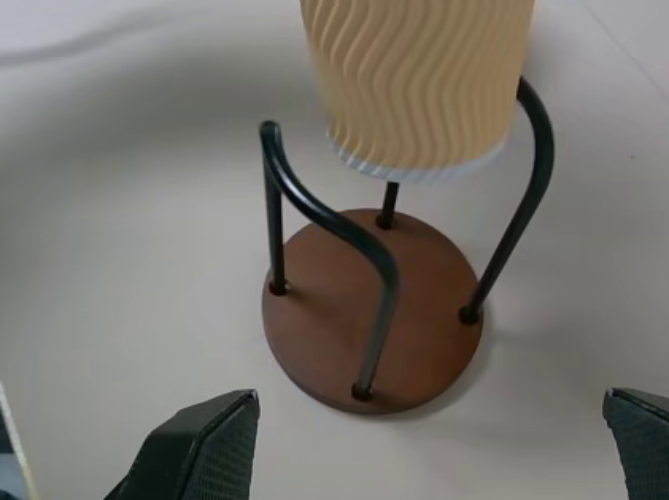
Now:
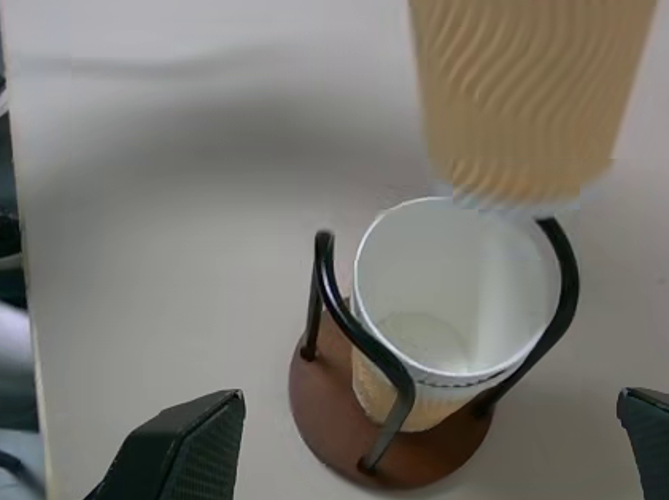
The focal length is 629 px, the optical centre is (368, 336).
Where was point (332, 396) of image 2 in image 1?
[312, 328]
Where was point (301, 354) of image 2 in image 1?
[270, 290]
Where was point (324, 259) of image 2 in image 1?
[276, 154]
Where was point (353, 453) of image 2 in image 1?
[345, 381]
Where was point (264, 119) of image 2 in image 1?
[187, 65]
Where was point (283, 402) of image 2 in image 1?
[262, 345]
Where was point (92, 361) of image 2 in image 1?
[51, 339]
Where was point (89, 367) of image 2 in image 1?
[49, 346]
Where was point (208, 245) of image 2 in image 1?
[152, 201]
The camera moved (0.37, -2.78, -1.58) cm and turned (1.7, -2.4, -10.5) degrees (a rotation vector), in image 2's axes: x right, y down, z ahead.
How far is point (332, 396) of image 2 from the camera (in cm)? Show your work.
In image 1: (312, 328)
Lens distortion: small
Corrected for the turn = (312, 328) rotated by (-1.7, 2.4, 10.5) degrees = (339, 339)
Parallax in y = 339 - 396 = -57 px
Pixels from centre = 339 - 336 = 3 px
Depth = (focal length * move down - pixels from centre * move ahead) / parallax = (629 * (-2.78) - 3 * (-1.58)) / (-57) = (-1748.62 - (-4.74)) / (-57) = -1743.88 / (-57) = 30.6 cm
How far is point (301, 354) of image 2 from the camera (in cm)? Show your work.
In image 1: (270, 290)
Lens distortion: small
Corrected for the turn = (270, 290) rotated by (-1.7, 2.4, 10.5) degrees = (305, 294)
Parallax in y = 294 - 354 = -60 px
Pixels from centre = 294 - 336 = -42 px
Depth = (focal length * move down - pixels from centre * move ahead) / parallax = (629 * (-2.78) - (-42) * (-1.58)) / (-60) = (-1748.62 - 66.36) / (-60) = -1814.98 / (-60) = 30.2 cm
